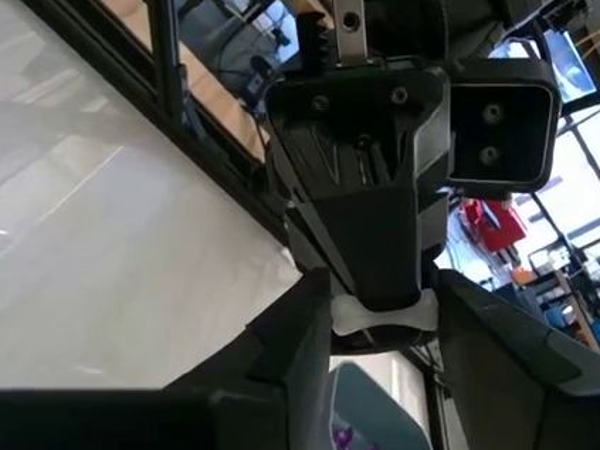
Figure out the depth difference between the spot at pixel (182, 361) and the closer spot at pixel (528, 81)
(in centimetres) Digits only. 20.6
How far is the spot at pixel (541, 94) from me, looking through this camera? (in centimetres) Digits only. 16.4
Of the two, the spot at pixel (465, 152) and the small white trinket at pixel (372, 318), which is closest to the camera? small white trinket at pixel (372, 318)
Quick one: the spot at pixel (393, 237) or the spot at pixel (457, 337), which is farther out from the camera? spot at pixel (393, 237)
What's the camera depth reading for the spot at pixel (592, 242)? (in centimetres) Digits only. 364.6
